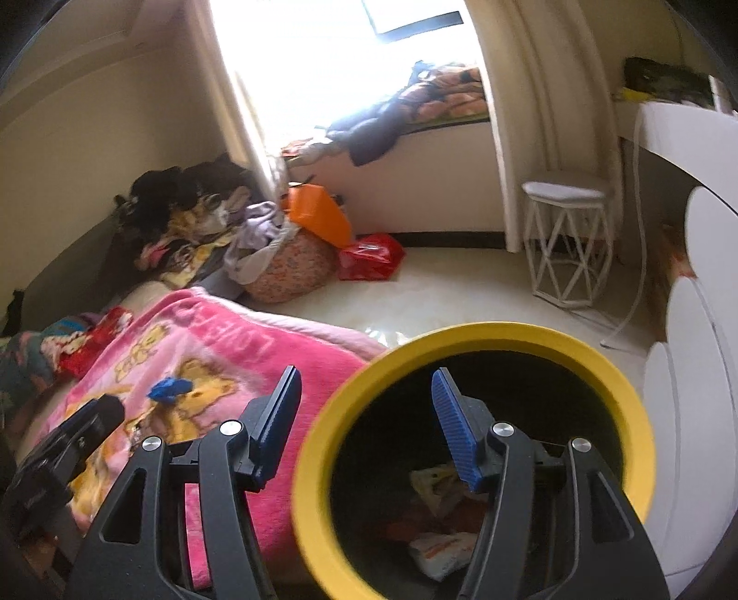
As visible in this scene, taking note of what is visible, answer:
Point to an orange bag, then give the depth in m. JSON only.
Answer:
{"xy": [318, 213], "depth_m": 1.451}

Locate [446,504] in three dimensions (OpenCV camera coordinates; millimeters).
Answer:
(106, 272, 300)

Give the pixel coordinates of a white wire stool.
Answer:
(568, 240)

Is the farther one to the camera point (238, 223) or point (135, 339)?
point (238, 223)

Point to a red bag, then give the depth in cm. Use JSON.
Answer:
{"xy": [369, 256], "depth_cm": 145.6}

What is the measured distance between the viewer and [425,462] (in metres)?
0.326

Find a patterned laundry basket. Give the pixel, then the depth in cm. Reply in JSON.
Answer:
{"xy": [289, 268], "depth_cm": 146.3}

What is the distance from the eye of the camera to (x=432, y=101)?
1.016 meters

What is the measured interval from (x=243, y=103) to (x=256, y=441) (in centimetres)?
201.1

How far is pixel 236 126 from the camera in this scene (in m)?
1.455

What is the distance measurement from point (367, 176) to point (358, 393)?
4.749 ft

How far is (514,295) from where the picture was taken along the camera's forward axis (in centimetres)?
103.2

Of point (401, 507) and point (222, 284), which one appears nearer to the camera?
point (401, 507)

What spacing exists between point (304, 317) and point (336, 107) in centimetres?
162.6

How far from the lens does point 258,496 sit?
0.197 metres

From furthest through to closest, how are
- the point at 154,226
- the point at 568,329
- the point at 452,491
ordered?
the point at 154,226 > the point at 568,329 > the point at 452,491

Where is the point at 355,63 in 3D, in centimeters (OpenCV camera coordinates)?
(-8.8, -174.7, 152.1)

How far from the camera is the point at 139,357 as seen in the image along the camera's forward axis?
1.686 feet

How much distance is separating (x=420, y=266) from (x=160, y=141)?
2.478 metres

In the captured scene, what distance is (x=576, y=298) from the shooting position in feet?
2.803

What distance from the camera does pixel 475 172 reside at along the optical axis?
114.0cm
